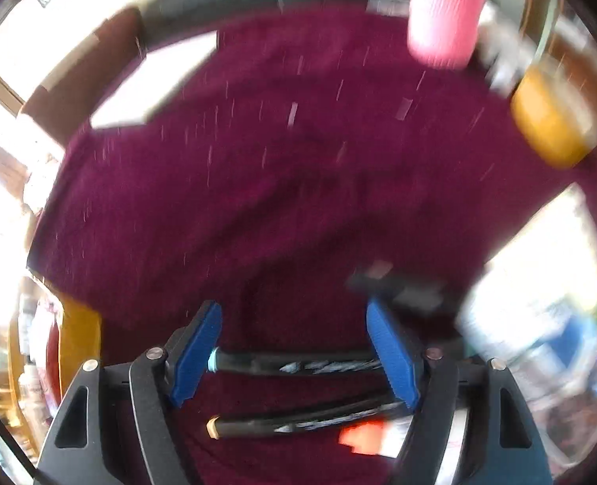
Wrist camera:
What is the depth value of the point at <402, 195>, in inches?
around 5.5in

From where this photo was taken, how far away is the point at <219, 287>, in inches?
around 5.6in

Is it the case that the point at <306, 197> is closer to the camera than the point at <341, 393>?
no

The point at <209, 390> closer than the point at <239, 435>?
no

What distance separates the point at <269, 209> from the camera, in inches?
around 6.0in

